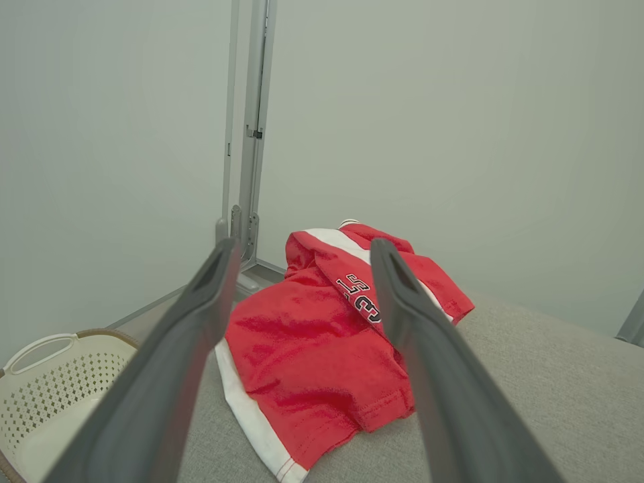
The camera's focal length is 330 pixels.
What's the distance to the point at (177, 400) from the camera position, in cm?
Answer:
Close to 6.2 cm.
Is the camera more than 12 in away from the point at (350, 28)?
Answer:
Yes
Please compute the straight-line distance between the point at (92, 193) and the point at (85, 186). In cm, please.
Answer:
~1.9 cm
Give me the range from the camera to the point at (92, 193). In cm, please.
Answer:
Estimated at 56.0 cm.
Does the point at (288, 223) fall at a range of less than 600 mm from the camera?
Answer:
No
